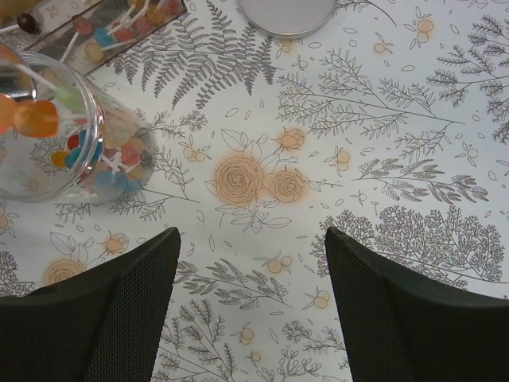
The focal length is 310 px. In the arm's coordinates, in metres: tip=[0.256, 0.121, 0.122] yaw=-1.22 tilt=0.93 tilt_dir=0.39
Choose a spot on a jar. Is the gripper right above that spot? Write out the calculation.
Jar: pixel (98, 159)
Spot straight below the gripper: (260, 225)
Gap right in the image ~ -0.094 m
Gap up in the image ~ 0.042 m
Image right, in the arm's axes = (cos(yaw), sin(yaw)) = (cos(-1.22), sin(-1.22)) = (0.344, -0.939)
Image up, in the arm's axes = (-sin(yaw), cos(yaw)) = (0.939, 0.344)
Move = gap right * image right + gap up * image up = -0.094 * (0.344, -0.939) + 0.042 * (0.939, 0.344) = (0.007, 0.103) m
Target = tip + move = (0.256, 0.121) + (0.007, 0.103) = (0.263, 0.224) m
Length of the move = sqrt(0.007**2 + 0.103**2) = 0.103 m
Lined up (within 0.02 m)? 0.103 >= 0.02, so no
